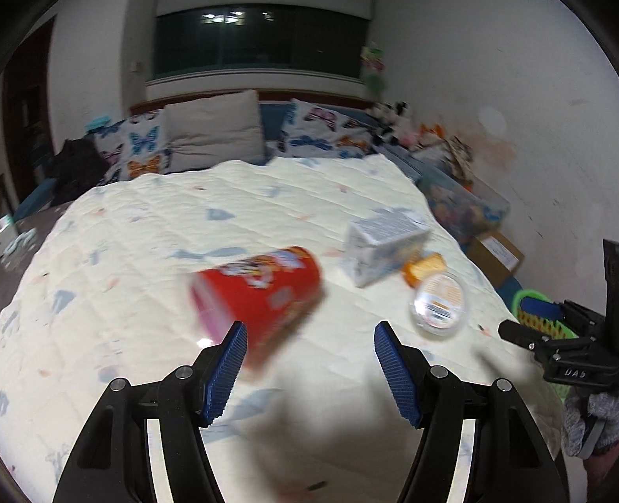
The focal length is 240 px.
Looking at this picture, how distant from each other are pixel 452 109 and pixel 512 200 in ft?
2.165

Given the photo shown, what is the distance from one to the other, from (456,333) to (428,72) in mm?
1723

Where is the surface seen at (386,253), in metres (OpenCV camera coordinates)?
(0.083, 0.001, 0.252)

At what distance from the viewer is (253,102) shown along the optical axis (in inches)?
49.48

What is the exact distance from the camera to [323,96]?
1.642 m

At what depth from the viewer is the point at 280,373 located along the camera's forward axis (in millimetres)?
186

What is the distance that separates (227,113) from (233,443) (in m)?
1.526

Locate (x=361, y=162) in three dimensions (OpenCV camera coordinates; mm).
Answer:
(129, -224, 568)

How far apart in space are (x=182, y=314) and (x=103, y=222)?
28.7 centimetres

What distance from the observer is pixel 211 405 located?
0.061m

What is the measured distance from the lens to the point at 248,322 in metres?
0.155

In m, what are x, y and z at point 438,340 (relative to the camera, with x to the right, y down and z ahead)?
(0.142, 0.095, 0.224)

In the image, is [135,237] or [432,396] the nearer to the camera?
[432,396]

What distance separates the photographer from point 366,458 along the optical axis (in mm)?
132

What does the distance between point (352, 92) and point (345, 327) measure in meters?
2.428

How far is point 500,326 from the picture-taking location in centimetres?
15.4

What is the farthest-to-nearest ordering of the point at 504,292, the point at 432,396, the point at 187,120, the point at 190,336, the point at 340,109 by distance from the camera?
the point at 340,109
the point at 187,120
the point at 504,292
the point at 190,336
the point at 432,396

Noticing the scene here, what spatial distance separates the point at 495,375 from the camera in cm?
18.8

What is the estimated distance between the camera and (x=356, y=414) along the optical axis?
16.3 centimetres

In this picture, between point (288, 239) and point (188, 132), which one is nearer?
point (288, 239)

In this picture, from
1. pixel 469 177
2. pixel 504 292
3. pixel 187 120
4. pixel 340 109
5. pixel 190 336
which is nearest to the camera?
pixel 190 336

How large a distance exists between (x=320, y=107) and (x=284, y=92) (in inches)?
16.15
